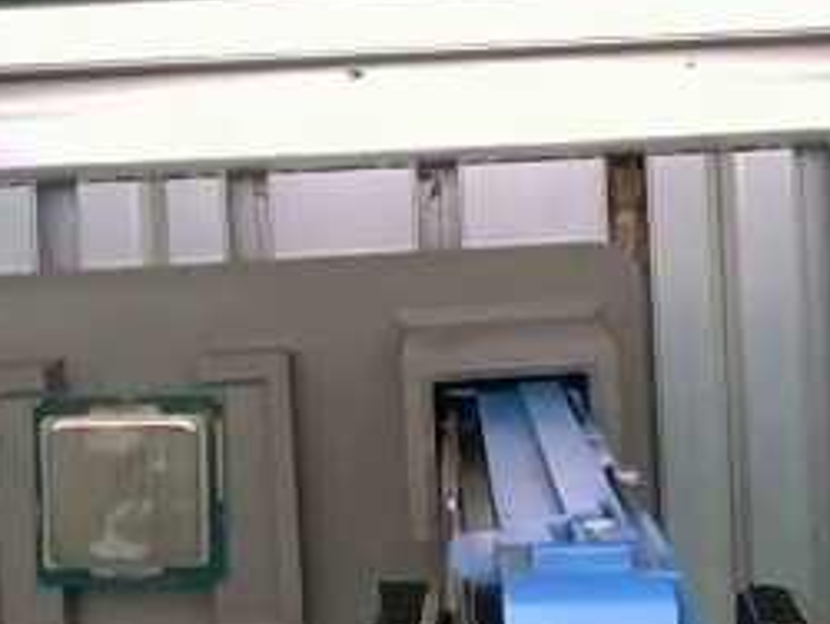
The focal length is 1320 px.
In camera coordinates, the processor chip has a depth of 25 centimetres.
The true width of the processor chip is 3 centimetres.
